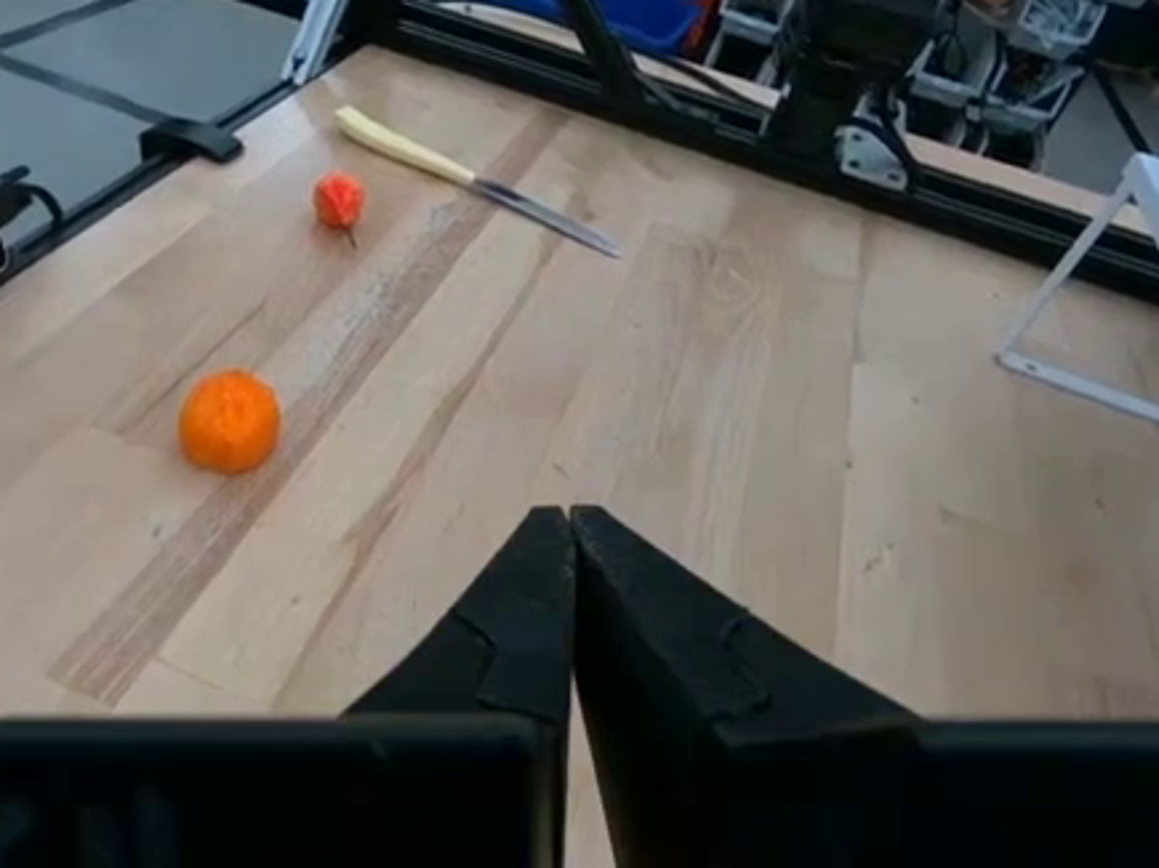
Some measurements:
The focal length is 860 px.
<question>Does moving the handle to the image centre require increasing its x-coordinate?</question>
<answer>yes</answer>
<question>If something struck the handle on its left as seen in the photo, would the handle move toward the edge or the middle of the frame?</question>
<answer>the middle</answer>
